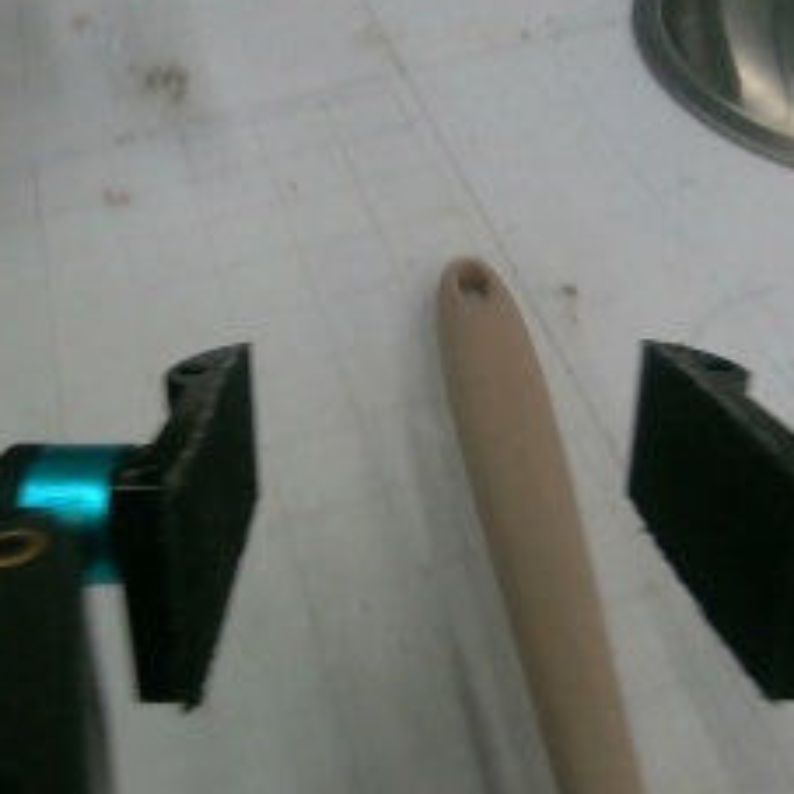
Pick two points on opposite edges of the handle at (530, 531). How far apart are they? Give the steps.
Real span: about 2.0 cm
Edges: (491, 543), (578, 518)
Span in the image = sqrt((578 - 491)^2 + (543 - 518)^2) = 91 px
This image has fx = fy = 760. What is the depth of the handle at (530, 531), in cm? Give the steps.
Depth = focal length * real span / span in the image = 760 * 2.0 / 91 = 16.7 cm
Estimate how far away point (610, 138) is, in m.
0.239
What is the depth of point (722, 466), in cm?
8.3
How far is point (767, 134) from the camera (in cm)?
23.2
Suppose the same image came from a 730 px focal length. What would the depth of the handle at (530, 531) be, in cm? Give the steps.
Depth = focal length * real span / span in the image = 730 * 2.0 / 91 = 16.0 cm
